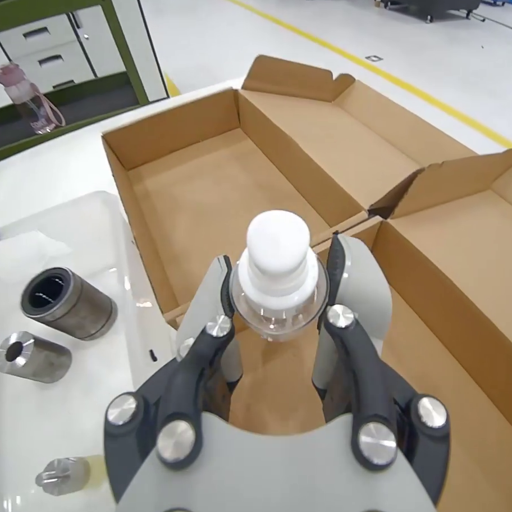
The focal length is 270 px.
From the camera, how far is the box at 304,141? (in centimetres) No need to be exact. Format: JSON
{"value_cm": 33}

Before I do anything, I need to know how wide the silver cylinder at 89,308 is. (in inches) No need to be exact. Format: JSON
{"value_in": 2}

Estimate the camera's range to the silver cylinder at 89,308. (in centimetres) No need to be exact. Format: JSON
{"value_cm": 25}

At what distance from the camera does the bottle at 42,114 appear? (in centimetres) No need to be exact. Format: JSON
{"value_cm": 81}

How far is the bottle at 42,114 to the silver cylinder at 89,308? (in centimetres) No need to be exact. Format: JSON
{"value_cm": 96}

